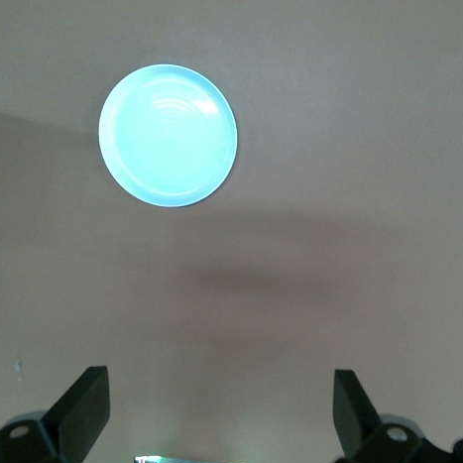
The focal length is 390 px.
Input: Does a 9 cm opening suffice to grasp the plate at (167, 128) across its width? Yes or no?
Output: No
